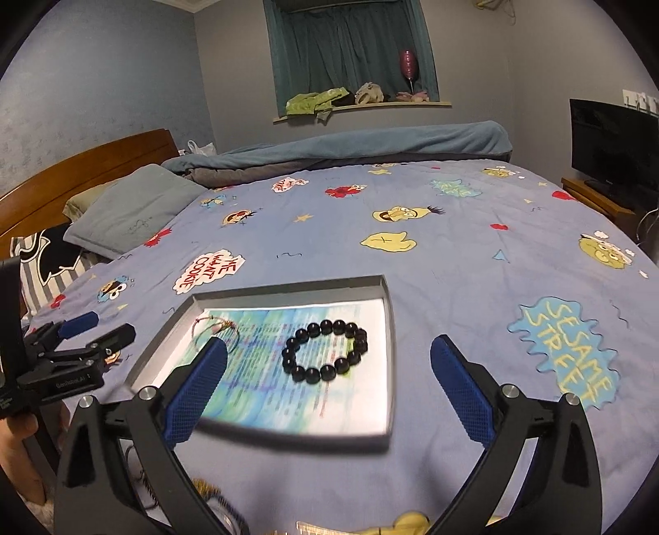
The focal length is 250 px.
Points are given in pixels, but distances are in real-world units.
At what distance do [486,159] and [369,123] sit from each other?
1.373 metres

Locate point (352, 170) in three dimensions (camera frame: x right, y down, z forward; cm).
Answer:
(11.0, -41.9, 100.1)

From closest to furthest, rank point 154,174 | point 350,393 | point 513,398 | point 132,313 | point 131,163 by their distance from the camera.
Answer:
point 513,398 < point 350,393 < point 132,313 < point 154,174 < point 131,163

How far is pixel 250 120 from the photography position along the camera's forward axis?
6.661 ft

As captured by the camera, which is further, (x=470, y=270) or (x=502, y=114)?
(x=502, y=114)

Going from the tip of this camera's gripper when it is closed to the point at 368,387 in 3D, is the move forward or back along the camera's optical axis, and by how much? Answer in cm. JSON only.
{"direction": "forward", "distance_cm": 8.0}

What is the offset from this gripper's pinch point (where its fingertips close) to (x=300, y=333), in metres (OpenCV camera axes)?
(-0.030, 0.034, 0.146)

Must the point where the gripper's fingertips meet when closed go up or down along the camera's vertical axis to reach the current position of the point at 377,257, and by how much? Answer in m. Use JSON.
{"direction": "up", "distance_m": 0.058}

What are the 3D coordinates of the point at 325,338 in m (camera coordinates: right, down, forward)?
(-0.001, 0.076, 0.272)

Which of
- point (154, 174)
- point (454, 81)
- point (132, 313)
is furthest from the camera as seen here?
point (454, 81)

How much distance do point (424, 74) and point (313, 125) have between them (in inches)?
46.46

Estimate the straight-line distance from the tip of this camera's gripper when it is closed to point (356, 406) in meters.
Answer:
0.108

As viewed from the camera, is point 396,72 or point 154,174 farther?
point 396,72

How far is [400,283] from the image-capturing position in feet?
1.082

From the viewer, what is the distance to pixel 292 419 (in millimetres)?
195

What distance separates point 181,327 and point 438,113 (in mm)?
2393

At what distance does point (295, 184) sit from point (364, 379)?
2.817 feet

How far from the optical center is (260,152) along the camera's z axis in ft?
3.802

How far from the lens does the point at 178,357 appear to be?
285 millimetres

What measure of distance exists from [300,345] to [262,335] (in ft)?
0.195

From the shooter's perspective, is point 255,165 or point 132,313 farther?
point 255,165

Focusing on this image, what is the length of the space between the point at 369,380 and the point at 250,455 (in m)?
0.128

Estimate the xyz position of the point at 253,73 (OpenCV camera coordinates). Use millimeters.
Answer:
(-677, -1826, 1751)

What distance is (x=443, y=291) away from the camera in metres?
0.297

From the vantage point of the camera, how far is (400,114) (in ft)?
6.071

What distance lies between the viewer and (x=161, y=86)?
1286 millimetres

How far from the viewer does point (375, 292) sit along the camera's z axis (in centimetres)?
30.2
